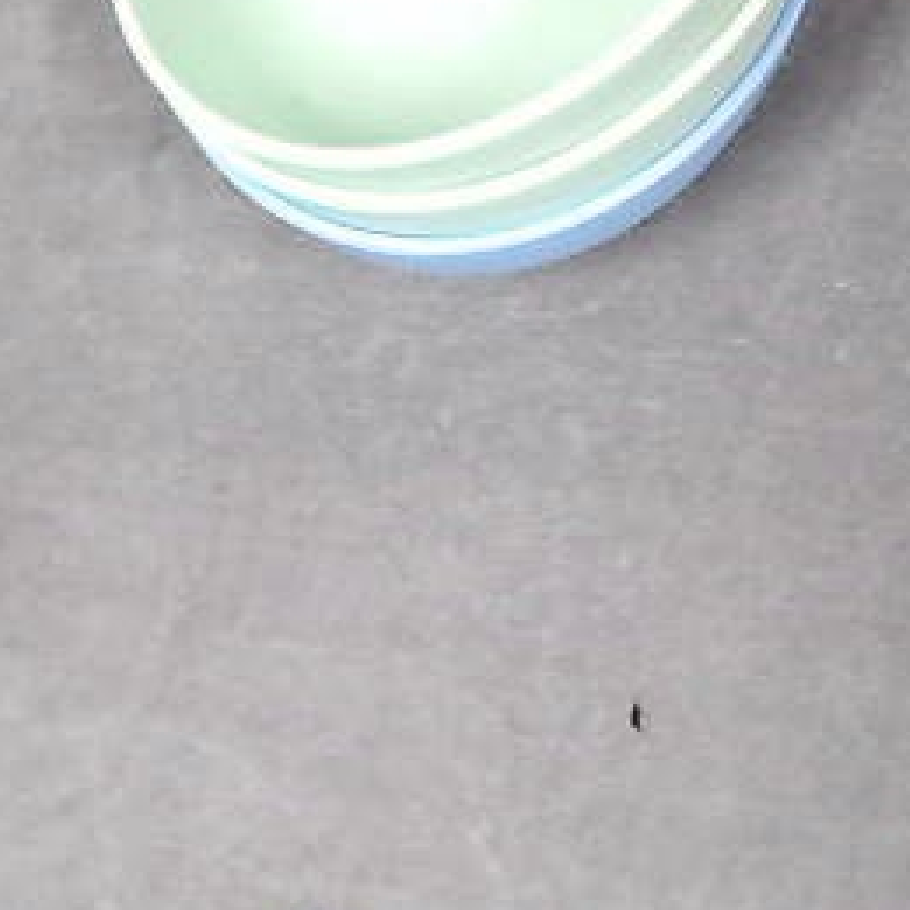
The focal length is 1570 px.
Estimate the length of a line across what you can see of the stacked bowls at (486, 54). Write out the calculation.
Physical size ≈ 12.1 cm
Opposite edges: (134, 54), (785, 54)
Size in pixels = 785 − 134 = 651 px
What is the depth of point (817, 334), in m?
0.338
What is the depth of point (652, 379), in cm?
34.7
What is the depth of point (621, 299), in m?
0.352
